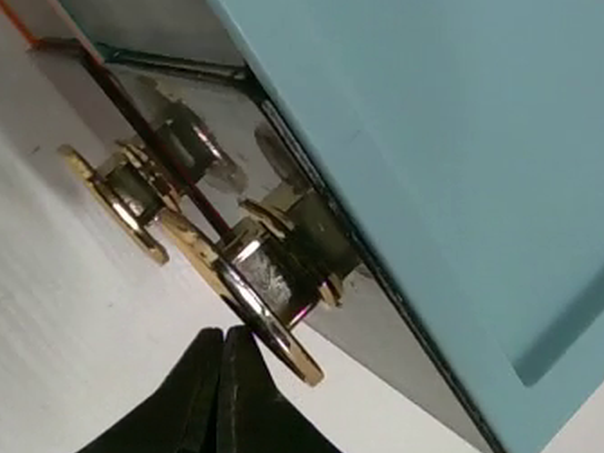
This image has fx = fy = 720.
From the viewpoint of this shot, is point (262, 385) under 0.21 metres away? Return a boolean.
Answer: true
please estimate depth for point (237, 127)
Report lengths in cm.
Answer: ~10.1 centimetres
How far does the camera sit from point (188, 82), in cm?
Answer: ~10.1 centimetres
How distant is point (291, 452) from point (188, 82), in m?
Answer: ~0.052 metres
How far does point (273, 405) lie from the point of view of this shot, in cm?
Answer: ~9.9 centimetres
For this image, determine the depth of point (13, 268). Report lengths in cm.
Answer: ~21.3 centimetres
